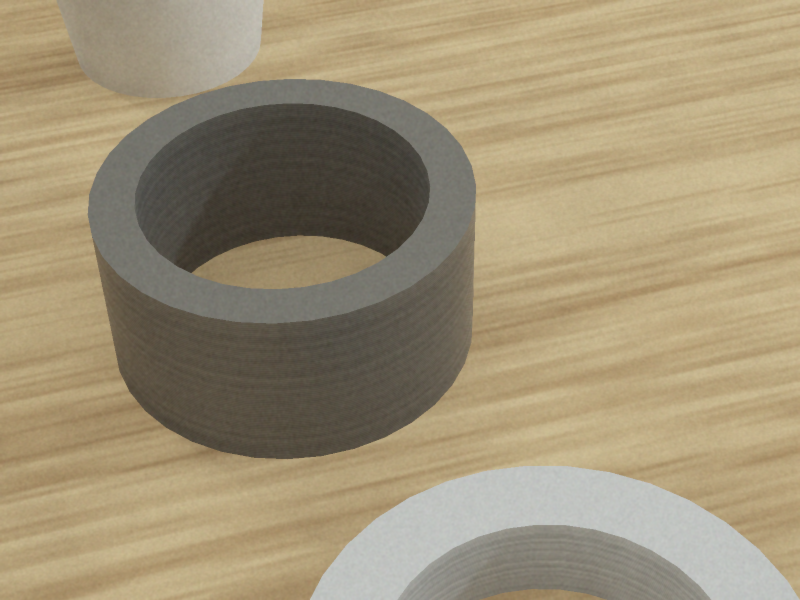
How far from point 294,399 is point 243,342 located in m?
0.022

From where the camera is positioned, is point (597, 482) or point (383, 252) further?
point (383, 252)

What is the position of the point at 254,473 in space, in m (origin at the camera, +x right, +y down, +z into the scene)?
(-0.037, 0.044, 0.377)

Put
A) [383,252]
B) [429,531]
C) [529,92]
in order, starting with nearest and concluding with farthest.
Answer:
[429,531] → [383,252] → [529,92]

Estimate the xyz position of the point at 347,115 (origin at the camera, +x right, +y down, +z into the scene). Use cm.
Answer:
(-1.4, -5.1, 41.0)

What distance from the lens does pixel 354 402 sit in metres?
0.371

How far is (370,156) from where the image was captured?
415 millimetres

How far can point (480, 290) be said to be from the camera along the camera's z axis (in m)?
0.426

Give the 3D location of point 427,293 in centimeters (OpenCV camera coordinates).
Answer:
(0.7, -0.2, 36.3)

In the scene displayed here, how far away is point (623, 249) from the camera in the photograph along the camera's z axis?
17.23 inches

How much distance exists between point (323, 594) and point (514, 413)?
91mm

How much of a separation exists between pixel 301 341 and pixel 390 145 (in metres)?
0.078

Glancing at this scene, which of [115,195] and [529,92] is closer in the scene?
[115,195]

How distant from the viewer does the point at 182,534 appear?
14.28 inches

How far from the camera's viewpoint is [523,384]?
0.398m

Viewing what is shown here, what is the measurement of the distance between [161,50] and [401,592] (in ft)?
0.752

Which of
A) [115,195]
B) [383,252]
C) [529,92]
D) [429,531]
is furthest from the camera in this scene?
[529,92]

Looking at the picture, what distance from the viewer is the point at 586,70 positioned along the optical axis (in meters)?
0.505

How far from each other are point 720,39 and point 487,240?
0.446 feet

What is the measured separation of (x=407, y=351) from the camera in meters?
0.370

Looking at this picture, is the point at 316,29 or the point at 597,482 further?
the point at 316,29

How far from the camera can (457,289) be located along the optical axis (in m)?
0.378

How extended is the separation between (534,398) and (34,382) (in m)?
0.134
